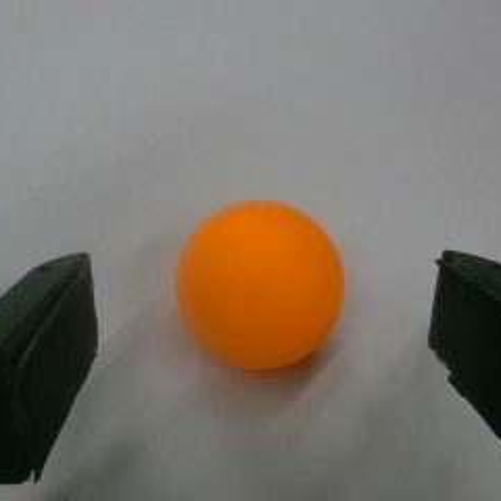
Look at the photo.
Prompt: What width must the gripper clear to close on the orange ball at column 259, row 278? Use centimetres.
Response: 3.7 cm.

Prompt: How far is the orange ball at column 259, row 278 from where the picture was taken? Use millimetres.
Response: 94 mm.

